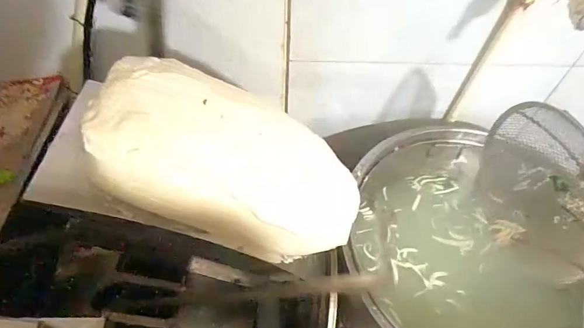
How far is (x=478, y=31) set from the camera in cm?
70.0

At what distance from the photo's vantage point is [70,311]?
2.151ft

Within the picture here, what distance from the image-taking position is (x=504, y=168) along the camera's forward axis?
84.2cm

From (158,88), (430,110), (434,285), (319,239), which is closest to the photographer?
(158,88)

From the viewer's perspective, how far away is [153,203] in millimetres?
422

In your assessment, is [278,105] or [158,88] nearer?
[158,88]

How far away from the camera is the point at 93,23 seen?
25.59 inches

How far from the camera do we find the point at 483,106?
82.4 cm

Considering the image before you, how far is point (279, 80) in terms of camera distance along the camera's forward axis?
815 millimetres

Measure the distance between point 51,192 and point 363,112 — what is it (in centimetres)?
67.0

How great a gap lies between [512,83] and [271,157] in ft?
1.933

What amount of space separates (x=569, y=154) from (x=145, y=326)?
0.744m

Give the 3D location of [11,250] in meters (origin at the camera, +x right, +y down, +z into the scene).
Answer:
(-0.465, 0.144, 0.623)

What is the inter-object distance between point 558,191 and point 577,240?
8.0 centimetres

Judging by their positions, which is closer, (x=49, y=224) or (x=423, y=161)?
(x=49, y=224)

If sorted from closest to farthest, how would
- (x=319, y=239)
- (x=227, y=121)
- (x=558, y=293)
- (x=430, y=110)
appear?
(x=227, y=121) → (x=319, y=239) → (x=558, y=293) → (x=430, y=110)

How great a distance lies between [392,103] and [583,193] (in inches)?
16.98

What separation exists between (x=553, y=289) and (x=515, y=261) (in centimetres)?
6.6

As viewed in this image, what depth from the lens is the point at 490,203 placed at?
2.834ft

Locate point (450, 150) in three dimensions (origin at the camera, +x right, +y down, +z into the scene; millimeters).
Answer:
(378, -31, 894)

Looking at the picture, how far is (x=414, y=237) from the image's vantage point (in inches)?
33.70

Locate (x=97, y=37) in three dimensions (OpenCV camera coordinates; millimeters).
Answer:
(-345, -224, 666)
